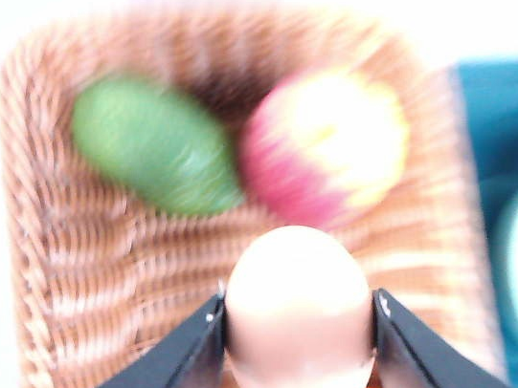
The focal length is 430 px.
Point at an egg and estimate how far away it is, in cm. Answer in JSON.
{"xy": [299, 308], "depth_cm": 11.0}
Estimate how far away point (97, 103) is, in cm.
19.1
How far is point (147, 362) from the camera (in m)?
0.087
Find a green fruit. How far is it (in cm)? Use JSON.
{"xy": [148, 136], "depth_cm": 19.4}
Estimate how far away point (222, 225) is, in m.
0.247
